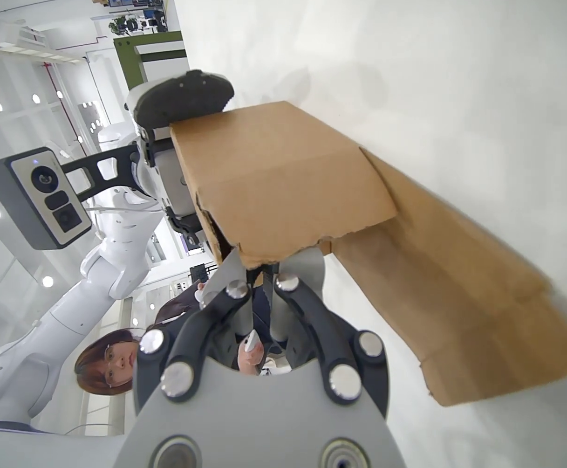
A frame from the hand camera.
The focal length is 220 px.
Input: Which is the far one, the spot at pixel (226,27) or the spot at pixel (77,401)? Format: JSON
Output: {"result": "spot at pixel (77,401)"}
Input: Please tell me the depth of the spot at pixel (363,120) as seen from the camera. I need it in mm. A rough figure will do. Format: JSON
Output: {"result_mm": 99}
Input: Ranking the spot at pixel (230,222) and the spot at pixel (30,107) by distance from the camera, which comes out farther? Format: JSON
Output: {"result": "spot at pixel (30,107)"}
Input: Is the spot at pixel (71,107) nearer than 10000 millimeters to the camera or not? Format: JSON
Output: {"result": true}
